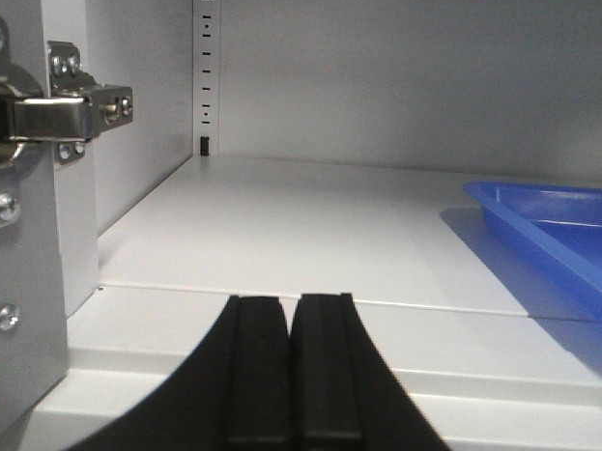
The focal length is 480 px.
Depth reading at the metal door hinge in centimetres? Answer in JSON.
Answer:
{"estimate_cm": 14.5}
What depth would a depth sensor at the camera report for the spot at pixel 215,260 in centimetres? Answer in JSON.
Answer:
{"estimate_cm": 28.8}
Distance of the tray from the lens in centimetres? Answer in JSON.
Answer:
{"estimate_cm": 39.5}
